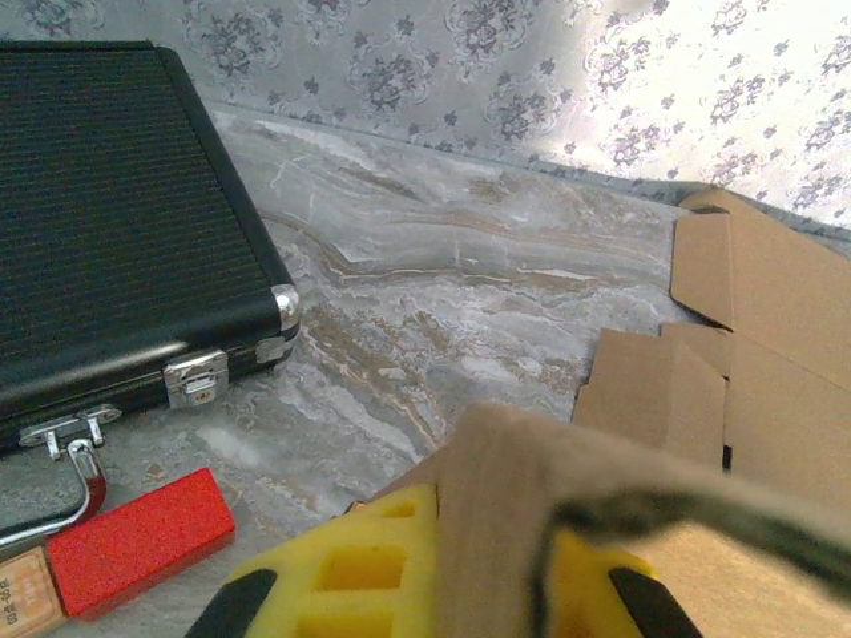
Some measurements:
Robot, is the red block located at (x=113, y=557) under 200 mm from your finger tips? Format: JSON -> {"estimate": true}
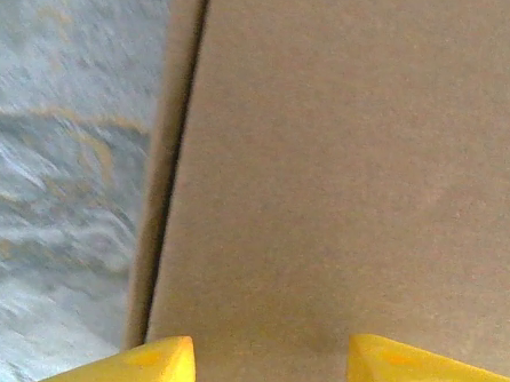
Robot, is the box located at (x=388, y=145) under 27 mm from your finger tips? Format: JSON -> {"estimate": false}
